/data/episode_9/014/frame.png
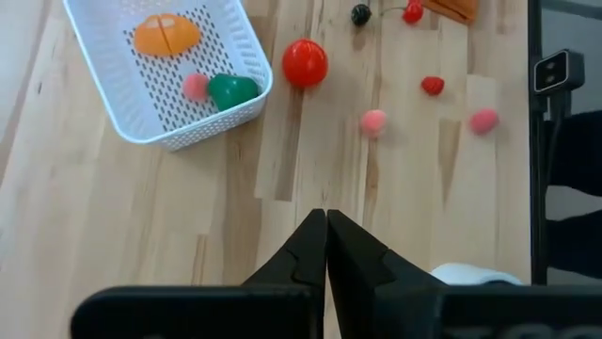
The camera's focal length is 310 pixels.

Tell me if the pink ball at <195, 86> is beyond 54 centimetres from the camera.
Nope.
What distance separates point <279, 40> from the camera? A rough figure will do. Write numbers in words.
Thirty-nine centimetres.
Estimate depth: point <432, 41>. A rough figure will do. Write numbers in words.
Forty-two centimetres.
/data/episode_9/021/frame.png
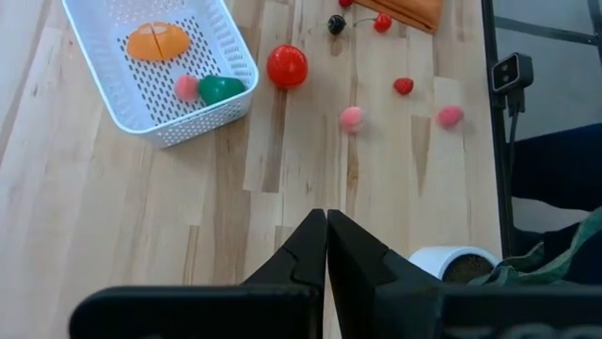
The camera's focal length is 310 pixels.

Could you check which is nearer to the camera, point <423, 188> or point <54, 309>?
Point <54, 309>.
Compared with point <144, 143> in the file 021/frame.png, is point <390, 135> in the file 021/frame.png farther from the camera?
Yep.
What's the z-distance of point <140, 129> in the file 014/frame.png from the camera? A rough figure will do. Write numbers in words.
Thirty-two centimetres.
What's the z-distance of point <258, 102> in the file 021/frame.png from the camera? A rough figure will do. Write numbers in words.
Forty centimetres.
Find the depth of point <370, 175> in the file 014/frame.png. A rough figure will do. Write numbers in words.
Thirty-eight centimetres.
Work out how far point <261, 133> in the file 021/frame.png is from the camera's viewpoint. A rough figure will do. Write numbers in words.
Forty centimetres.
